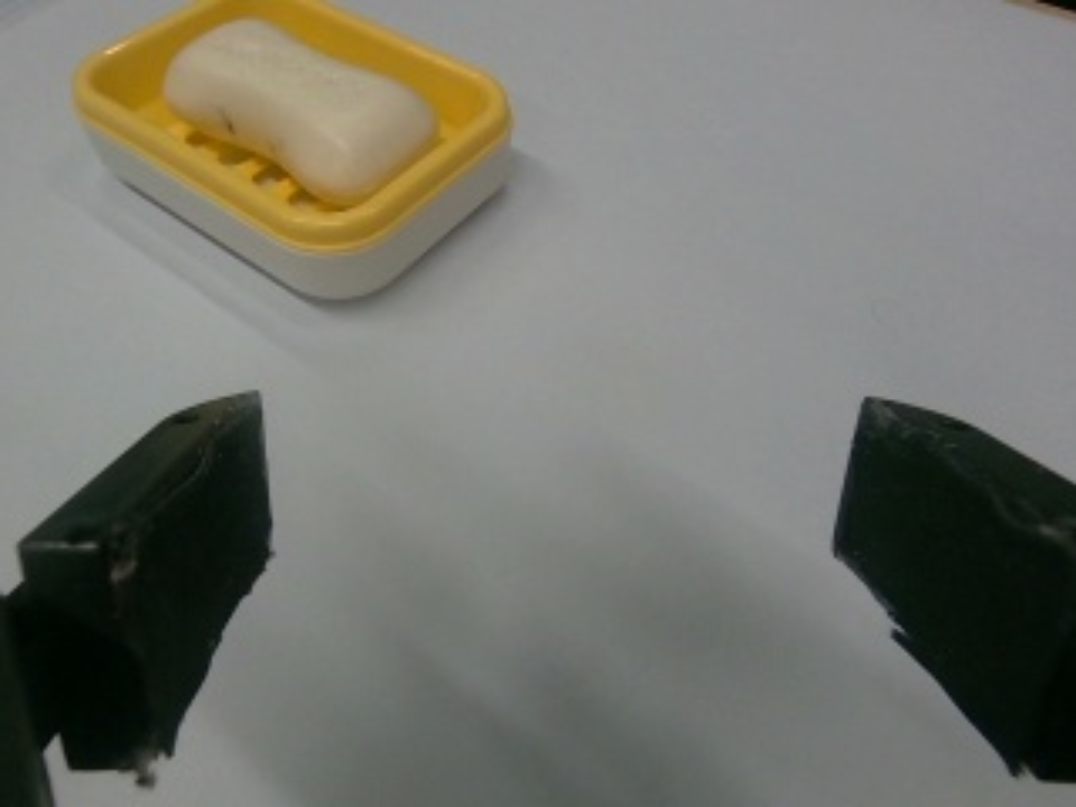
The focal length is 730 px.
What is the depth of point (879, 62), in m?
0.315
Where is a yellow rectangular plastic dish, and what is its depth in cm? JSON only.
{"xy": [334, 250], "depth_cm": 20.1}
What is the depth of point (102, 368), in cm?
21.3
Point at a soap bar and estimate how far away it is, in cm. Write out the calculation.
Pixel: (311, 109)
Endpoints: (269, 157), (326, 58)
Apparent span = sqrt((326 - 269)**2 + (157 - 58)**2) = 114 px
Physical span ~ 3.7 cm
Distance = focal length * physical span / apparent span = 730 * 3.7 / 114 = 23.7 cm
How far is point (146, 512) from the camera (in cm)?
6.3
